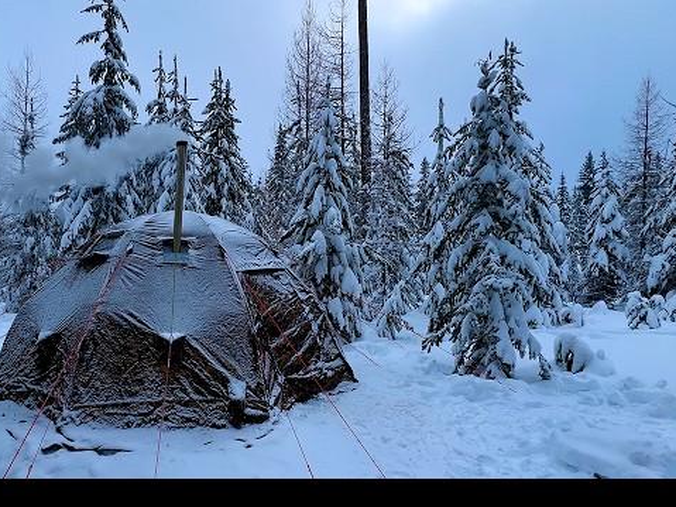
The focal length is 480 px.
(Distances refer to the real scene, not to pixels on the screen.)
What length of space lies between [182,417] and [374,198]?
13269 mm

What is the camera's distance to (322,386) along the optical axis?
6.99 m

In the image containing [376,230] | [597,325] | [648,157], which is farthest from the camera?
[648,157]

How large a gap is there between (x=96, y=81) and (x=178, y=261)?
11.1 m

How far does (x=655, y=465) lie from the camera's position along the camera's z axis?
4.73m

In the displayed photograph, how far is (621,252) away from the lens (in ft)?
86.1

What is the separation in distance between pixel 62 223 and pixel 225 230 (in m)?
10.4

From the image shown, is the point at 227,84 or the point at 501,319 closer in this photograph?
the point at 501,319

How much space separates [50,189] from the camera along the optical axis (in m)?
9.72

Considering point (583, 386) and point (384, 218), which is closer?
point (583, 386)

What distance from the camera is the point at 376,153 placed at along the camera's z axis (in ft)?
68.2

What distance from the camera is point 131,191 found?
14.9m

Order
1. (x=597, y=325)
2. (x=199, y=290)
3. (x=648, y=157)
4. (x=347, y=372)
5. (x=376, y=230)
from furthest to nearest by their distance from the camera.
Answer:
(x=648, y=157)
(x=376, y=230)
(x=597, y=325)
(x=347, y=372)
(x=199, y=290)

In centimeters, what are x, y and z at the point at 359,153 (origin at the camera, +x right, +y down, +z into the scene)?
(67, -322, 1540)

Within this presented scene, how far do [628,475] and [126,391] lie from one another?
199 inches

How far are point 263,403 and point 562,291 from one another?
72.7 feet

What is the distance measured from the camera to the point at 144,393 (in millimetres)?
5463

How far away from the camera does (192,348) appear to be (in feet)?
18.5

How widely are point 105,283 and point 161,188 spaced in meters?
10.5

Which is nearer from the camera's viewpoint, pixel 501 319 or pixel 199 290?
pixel 199 290

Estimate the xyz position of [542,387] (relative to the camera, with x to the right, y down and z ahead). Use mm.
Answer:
(2958, 1930, 7287)

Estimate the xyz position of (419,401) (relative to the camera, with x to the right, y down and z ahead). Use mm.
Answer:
(1101, 1998, 6758)

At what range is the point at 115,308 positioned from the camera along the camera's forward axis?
567cm
